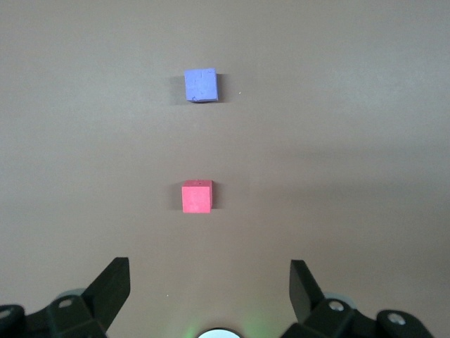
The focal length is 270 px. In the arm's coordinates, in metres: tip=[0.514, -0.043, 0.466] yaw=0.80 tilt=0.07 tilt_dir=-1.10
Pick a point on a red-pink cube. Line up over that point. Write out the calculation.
Red-pink cube: at (195, 190)
Where the gripper would land: (227, 168)
Error right in the image ~ -0.067 m
Error up in the image ~ -0.039 m
Image right, in the arm's axes = (cos(yaw), sin(yaw)) = (cos(0.80), sin(0.80)) = (0.697, 0.717)
Image up, in the arm's axes = (-sin(yaw), cos(yaw)) = (-0.717, 0.697)
Move = error right * image right + error up * image up = -0.067 * (0.697, 0.717) + (-0.039) * (-0.717, 0.697) = (-0.019, -0.075) m
New position = tip + move = (0.514, -0.043) + (-0.019, -0.075) = (0.495, -0.118) m
Distance to move = sqrt((-0.019)**2 + (-0.075)**2) = 0.077 m
Lined up before moving (within 0.02 m)? 0.077 >= 0.02, so no
